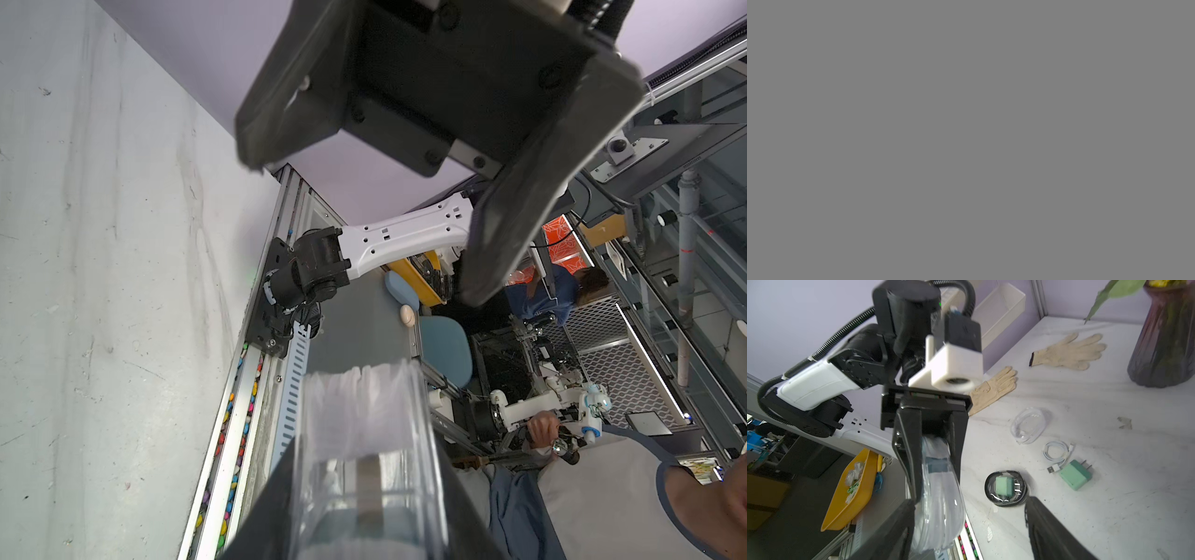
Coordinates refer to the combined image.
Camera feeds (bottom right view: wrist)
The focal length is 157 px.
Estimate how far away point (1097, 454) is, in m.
0.349
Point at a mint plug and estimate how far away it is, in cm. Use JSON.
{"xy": [1074, 478], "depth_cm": 32.7}
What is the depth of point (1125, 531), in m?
0.271
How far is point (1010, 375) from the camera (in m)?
0.636
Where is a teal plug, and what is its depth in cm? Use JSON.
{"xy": [1004, 486], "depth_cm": 39.1}
